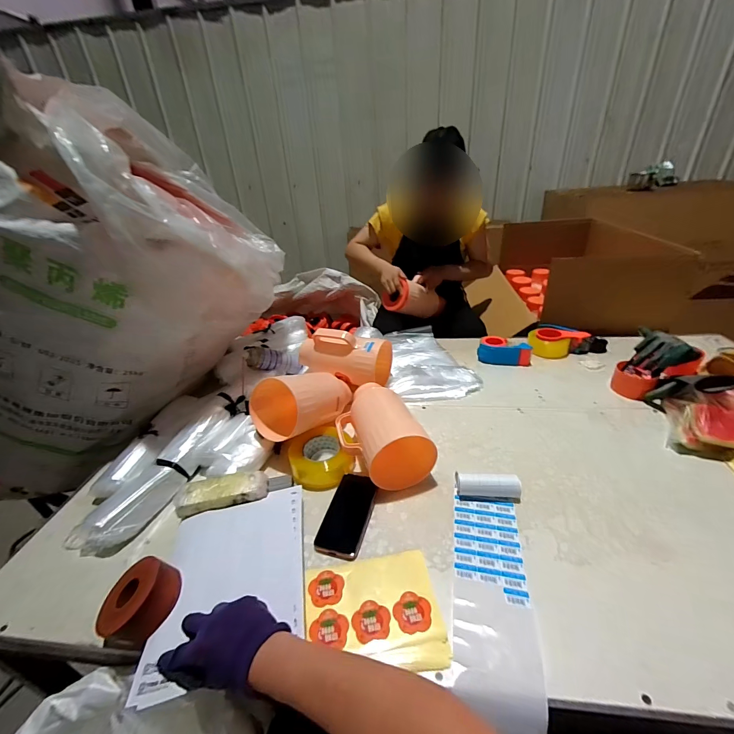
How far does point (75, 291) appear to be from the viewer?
66.7 cm

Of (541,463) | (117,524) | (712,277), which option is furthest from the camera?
(712,277)

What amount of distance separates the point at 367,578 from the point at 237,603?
0.635ft

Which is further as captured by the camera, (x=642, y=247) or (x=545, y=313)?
(x=642, y=247)

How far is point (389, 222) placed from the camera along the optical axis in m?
1.396

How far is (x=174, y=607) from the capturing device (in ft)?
1.602

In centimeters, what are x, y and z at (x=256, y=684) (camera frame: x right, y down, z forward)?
(-12.1, 34.6, 37.6)

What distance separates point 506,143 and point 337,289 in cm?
157.9

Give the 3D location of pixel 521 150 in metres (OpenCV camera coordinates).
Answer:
(1.058, -1.488, 2.371)

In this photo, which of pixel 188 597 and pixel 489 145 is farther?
pixel 489 145

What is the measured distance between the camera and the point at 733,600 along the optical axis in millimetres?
491

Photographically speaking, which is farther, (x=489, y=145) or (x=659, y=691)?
(x=489, y=145)

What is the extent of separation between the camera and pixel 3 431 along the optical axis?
0.846 m

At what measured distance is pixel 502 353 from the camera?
3.471 feet

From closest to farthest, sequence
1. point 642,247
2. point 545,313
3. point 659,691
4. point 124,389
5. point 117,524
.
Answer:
point 659,691 < point 117,524 < point 124,389 < point 545,313 < point 642,247

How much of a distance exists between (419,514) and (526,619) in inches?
8.46

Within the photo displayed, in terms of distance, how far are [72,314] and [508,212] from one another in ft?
8.832

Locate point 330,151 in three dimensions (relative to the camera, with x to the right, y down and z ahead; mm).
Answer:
(-262, -1531, 2455)

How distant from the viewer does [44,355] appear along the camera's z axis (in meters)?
0.705

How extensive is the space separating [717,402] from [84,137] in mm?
1318

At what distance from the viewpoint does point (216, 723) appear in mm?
435

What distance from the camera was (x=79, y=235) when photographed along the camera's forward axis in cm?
63.6

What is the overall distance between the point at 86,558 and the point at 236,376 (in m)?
0.476
